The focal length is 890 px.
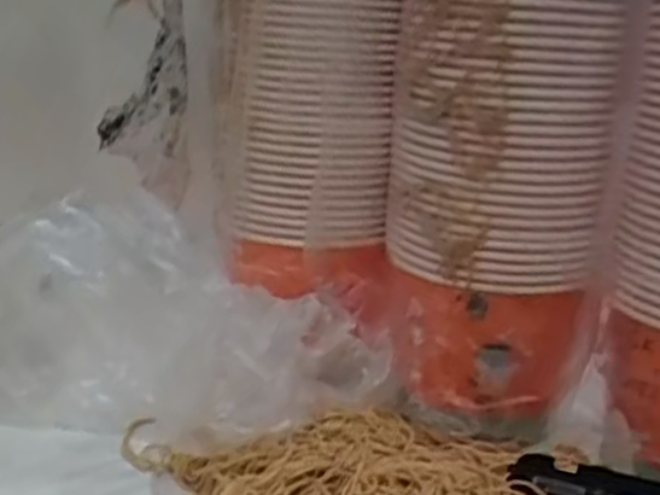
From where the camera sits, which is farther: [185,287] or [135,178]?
[135,178]

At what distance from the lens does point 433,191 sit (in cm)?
61.4

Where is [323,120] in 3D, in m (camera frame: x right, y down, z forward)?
(-0.004, -0.095, 0.664)

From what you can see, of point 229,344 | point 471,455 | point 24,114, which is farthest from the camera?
point 24,114

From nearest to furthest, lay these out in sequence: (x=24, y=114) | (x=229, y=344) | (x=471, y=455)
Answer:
(x=229, y=344)
(x=471, y=455)
(x=24, y=114)

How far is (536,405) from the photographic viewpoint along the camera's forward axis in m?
0.63

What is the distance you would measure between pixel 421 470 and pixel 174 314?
223 millimetres

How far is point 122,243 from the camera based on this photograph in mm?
656

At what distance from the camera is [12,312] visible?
65.6cm

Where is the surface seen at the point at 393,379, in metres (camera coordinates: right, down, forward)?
(0.048, 0.099, 0.664)

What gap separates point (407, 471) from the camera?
532 mm

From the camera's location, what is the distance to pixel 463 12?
0.57m

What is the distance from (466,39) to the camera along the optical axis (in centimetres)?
57.4

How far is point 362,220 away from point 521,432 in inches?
7.97

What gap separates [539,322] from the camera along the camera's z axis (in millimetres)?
618

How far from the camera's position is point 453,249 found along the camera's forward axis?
2.010 ft

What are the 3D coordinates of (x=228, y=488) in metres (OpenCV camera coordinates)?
(-0.061, 0.145, 0.538)

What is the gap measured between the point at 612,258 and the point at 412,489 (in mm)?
205

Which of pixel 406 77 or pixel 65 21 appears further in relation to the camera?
pixel 65 21

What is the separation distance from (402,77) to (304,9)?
88mm

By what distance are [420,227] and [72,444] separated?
292mm

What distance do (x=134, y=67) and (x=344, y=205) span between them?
27.4cm

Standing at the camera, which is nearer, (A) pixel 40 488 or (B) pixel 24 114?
(A) pixel 40 488
